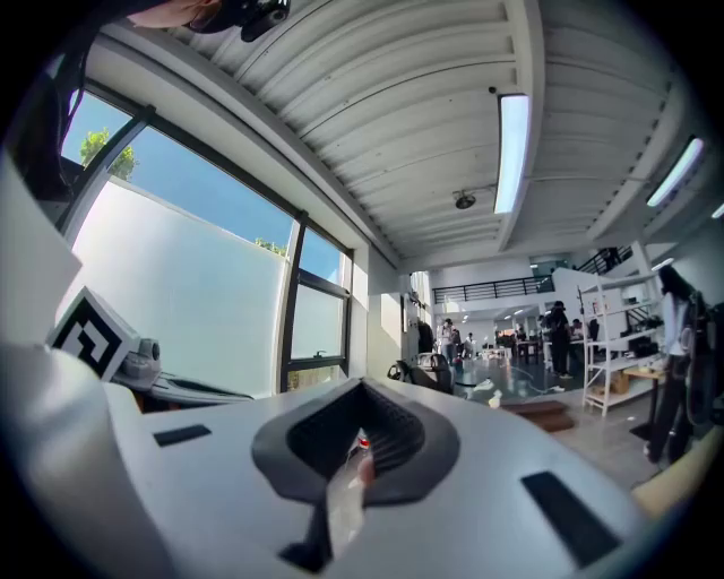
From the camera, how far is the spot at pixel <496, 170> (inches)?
Looks like 46.6 in.
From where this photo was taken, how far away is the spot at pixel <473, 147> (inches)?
Its depth is about 40.7 in.
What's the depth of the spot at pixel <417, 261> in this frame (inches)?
Around 115.4 in.
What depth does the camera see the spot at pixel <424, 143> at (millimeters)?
The camera is 1084 mm from the spot at pixel <424, 143>.
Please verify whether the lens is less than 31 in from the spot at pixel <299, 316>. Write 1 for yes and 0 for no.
0
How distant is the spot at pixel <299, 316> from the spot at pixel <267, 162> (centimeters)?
Roughly 131.9 cm in a straight line.
